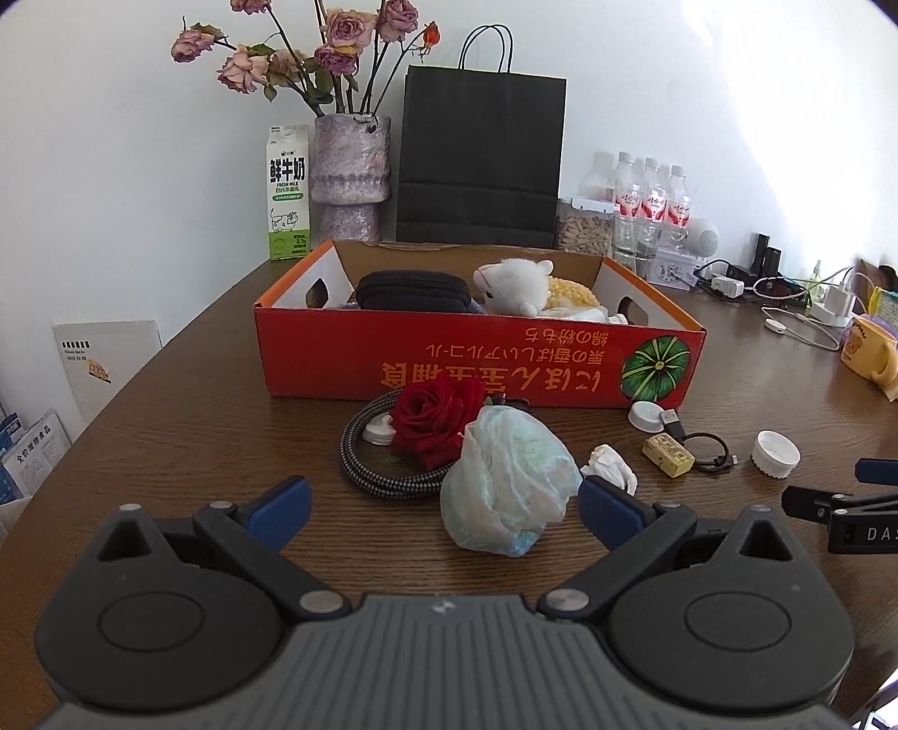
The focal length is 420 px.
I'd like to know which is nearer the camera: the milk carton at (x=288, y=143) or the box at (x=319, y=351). I'd say the box.
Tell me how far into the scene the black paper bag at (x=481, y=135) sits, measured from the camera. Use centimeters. About 57.4 centimetres from the camera.
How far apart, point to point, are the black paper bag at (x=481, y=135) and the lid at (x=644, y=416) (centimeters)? 50.6 centimetres or so.
